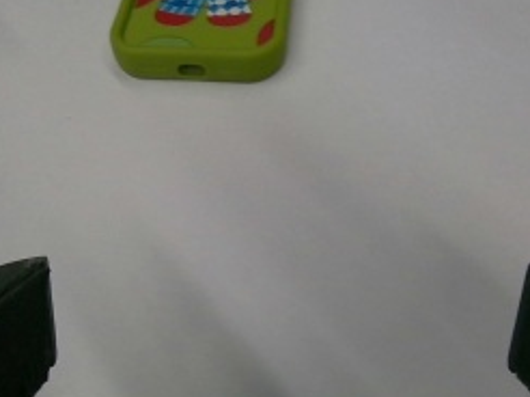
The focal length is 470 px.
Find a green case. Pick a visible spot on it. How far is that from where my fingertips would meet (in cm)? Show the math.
Where the fingertips would meet: at (271, 273), depth ≈ 11.2 cm
Green case: at (205, 26), depth ≈ 19.7 cm
Forward = object depth - fingertip depth = 19.7 - 11.2 = 8.5 cm
Right of the fingertips ≈ -2.1 cm
Down from the fingertips ≈ -9.8 cm
Total distance = √(forward² + right² + down²) = √(8.5² + (-2.1)² + (-9.8)²) = 13.1 cm
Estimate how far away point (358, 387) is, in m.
0.141
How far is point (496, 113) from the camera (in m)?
0.176
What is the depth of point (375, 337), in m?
0.147
